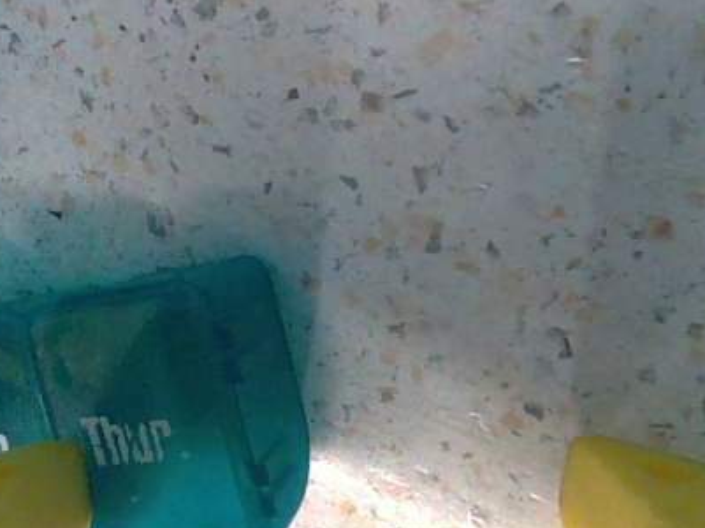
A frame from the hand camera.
### Estimate how far from the lens point (352, 30) is. I need it in meters. Just the number.
0.094

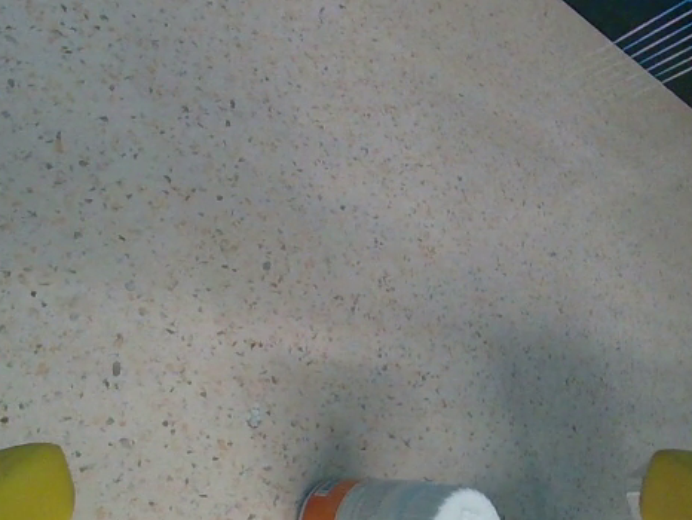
### Estimate how far from the lens point (143, 419) is. I need it in meters. Just the number.
0.226

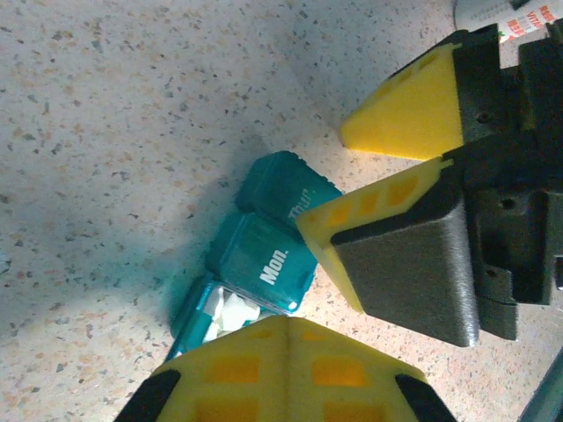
### Estimate how far from the lens point (103, 223) is. I need it in meters. Just the number.
0.123

